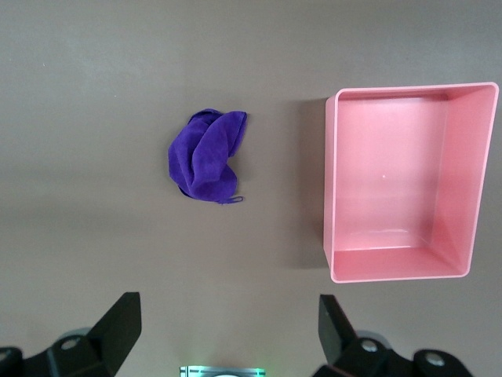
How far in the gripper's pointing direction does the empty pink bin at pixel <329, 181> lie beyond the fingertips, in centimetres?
35.4 centimetres
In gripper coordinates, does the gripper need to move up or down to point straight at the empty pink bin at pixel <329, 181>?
Up
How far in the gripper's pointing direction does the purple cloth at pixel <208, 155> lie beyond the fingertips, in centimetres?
34.3 centimetres
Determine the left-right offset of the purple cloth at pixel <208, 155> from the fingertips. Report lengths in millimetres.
Left 59 millimetres
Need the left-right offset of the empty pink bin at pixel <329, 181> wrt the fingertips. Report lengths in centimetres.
Right 14.4 centimetres
